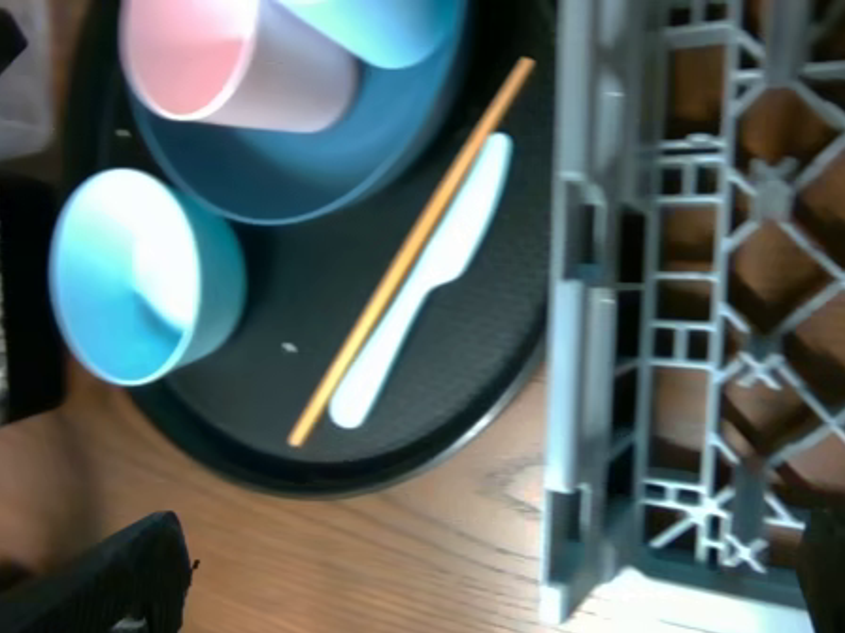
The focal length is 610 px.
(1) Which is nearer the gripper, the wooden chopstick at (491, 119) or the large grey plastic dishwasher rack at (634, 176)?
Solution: the large grey plastic dishwasher rack
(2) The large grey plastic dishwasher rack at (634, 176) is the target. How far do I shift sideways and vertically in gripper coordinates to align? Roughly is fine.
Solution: right 0.05 m, then up 0.03 m
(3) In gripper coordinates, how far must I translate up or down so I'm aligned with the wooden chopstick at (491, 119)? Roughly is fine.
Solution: up 0.04 m
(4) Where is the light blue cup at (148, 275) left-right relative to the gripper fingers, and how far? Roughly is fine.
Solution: left 0.22 m
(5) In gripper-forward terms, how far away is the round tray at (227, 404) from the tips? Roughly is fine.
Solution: 0.25 m
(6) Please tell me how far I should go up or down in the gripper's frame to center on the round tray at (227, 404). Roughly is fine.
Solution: down 0.12 m
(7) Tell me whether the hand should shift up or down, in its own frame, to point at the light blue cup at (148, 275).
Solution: down
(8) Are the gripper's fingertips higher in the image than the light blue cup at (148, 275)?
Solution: no
